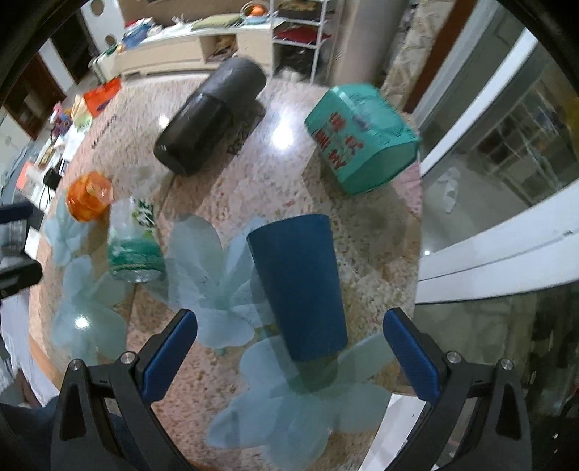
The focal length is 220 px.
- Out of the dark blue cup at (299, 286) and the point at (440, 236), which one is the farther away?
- I'd go with the point at (440, 236).
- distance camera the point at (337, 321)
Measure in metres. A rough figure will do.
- I'd estimate 0.17 metres.
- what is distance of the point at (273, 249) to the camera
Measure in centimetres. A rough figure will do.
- The point at (273, 249) sits about 17 centimetres away.
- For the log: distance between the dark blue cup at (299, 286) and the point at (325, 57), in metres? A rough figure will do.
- Close to 1.57 metres.
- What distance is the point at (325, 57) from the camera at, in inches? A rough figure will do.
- Depth: 42 inches.
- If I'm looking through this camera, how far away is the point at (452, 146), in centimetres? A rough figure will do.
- Somewhere near 67 centimetres.
